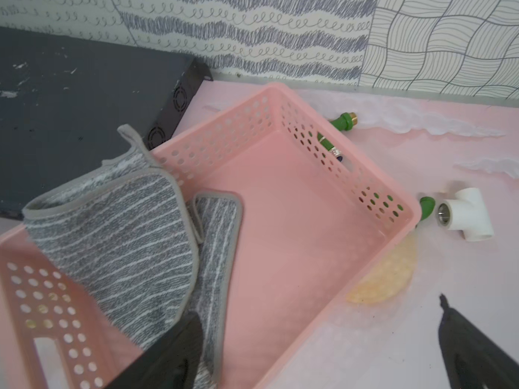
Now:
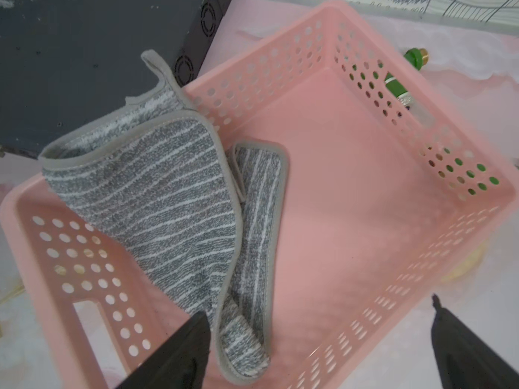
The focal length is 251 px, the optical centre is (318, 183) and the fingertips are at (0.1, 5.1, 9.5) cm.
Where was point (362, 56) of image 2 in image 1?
[299, 120]
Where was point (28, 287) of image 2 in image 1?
out of view
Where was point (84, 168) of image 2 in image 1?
[60, 216]
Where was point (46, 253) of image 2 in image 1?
[15, 294]
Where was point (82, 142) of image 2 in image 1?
[61, 197]
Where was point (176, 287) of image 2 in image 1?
[133, 324]
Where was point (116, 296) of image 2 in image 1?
[74, 336]
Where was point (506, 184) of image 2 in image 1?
[407, 209]
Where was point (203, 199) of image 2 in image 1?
[163, 241]
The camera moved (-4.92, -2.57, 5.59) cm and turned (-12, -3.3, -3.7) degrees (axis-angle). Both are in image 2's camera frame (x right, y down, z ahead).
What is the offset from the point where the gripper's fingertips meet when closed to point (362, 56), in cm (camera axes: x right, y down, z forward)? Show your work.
In image 1: (299, 120)
Lens distortion: small
Without the rotation = (299, 120) rotated by (12, 3.3, 3.7) degrees = (319, 60)
Disparity in x = 319 − 362 = -43 px
Pixels from centre = 319 − 318 = 1 px
Depth = (focal length × move right − pixels from centre × move ahead) / disparity = (251 × (-4.92) − 1 × 5.59) / (-43) = (-1234.92 − 5.59) / (-43) = -1240.51 / (-43) = 28.8 cm
Right of the camera ≈ 5.0 cm
Down from the camera ≈ -13.7 cm
From the fingertips = (right, down, depth) − fingertips = (5.0, -13.7, 28.8) − (0.1, 5.1, 9.5) = (4.9, -18.8, 19.3) cm
Between the fingers? no
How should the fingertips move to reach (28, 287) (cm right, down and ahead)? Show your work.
In image 1: out of view, so can't triangulate
Depth ≈ 17.3 cm
Right of the camera ≈ -20.1 cm
Down from the camera ≈ 6.7 cm
From the fingertips = (right, down, depth) − fingertips = (-20.1, 6.7, 17.3) − (0.1, 5.1, 9.5) = (-20.2, 1.6, 7.8) cm
Between the fingers? no
